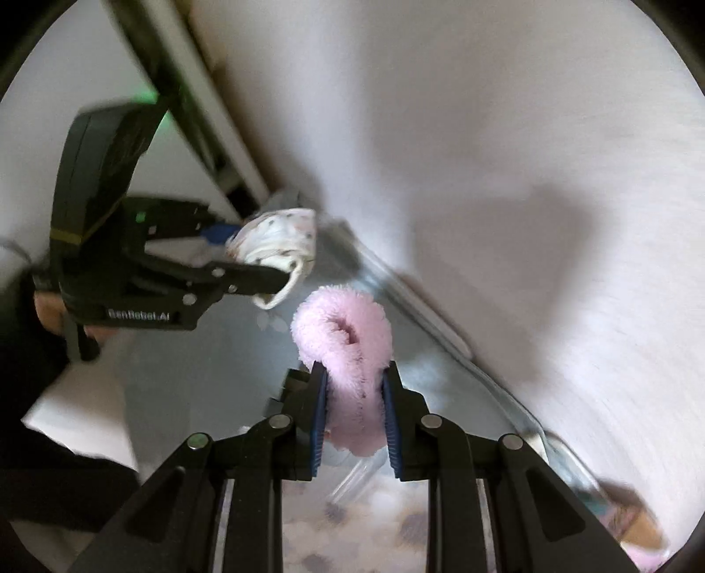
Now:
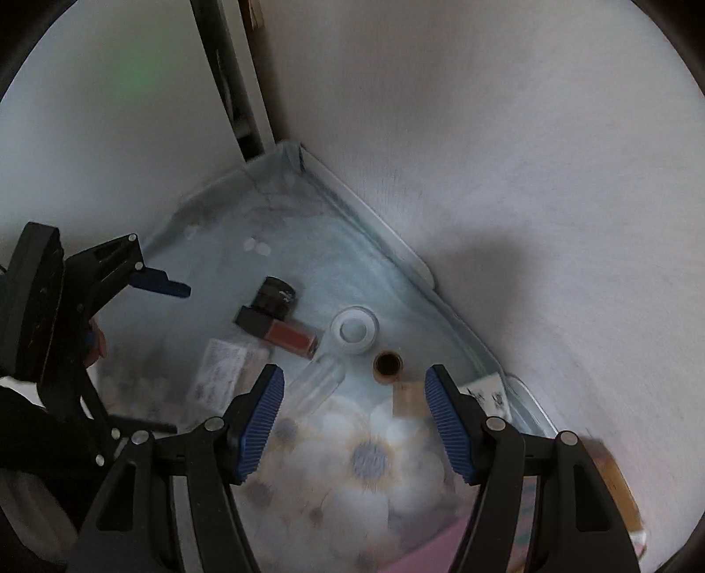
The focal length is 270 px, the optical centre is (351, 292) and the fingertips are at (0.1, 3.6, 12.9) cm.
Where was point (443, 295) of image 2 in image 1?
[482, 365]
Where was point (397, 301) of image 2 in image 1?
[437, 375]
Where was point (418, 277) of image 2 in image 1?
[454, 347]
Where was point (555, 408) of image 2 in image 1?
[592, 462]
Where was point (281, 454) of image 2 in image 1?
[334, 532]
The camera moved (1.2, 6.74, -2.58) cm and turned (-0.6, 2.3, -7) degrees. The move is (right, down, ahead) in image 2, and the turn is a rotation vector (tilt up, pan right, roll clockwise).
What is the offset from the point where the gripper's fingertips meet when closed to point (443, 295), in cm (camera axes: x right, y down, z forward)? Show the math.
In image 1: (482, 365)
Lens distortion: too large to triangulate
Depth ≈ 21.4 cm
Right of the camera ≈ 7.6 cm
Down from the camera ≈ 0.2 cm
From the fingertips = (right, down, depth) - fingertips = (7.6, 0.2, 21.4) - (0.1, 3.6, 12.9) = (7.5, -3.4, 8.5) cm
Would the fingertips close on that exact spot? no
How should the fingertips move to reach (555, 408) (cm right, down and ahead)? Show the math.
In image 1: (592, 462)
Lens distortion: too large to triangulate
Depth ≈ 14.5 cm
Right of the camera ≈ 15.1 cm
Down from the camera ≈ 8.6 cm
From the fingertips = (right, down, depth) - fingertips = (15.1, 8.6, 14.5) - (0.1, 3.6, 12.9) = (15.0, 5.0, 1.6) cm
Would the fingertips close on that exact spot? no
